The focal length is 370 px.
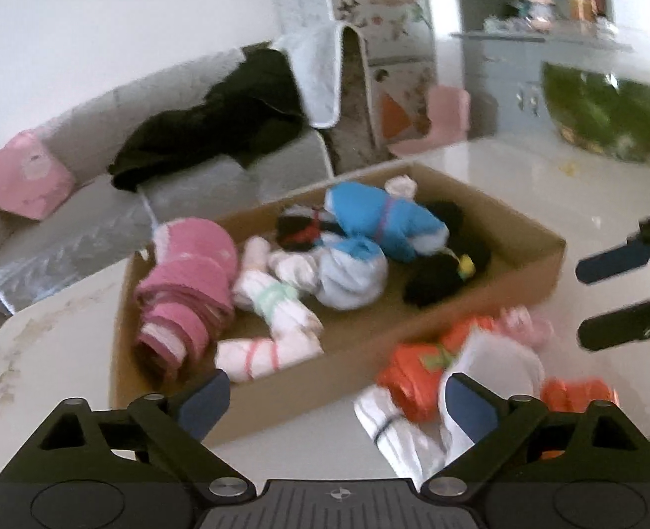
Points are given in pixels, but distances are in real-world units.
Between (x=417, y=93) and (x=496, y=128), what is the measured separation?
0.384 metres

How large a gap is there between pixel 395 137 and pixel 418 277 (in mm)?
1401

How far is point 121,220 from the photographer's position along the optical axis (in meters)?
0.957

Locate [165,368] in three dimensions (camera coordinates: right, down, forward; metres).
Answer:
(-0.112, 0.071, 0.234)

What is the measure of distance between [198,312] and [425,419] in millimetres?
165

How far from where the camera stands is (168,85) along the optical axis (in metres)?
1.335

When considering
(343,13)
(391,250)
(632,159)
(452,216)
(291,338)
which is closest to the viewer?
(291,338)

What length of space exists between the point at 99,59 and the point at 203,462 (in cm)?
178.9

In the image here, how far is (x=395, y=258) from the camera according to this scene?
29.3cm

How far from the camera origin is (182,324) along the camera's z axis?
23.4cm

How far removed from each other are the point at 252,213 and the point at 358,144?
957 millimetres

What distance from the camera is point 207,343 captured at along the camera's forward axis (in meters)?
0.255

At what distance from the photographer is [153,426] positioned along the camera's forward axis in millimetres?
79

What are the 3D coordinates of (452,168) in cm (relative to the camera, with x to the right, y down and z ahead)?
(18.8, -14.6, 51.9)

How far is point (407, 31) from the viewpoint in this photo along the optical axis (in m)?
1.326

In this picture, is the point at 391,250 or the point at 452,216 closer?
the point at 391,250

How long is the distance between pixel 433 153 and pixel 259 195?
0.652m

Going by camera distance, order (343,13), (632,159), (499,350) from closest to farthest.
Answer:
(499,350) < (632,159) < (343,13)

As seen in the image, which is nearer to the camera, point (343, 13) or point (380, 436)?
point (380, 436)

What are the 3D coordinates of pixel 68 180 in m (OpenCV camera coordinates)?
(-1.026, -0.353, 1.196)

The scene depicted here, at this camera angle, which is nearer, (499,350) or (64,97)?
(499,350)

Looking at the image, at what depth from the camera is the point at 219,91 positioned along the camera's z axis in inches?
48.68

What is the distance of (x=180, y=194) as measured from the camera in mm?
1010
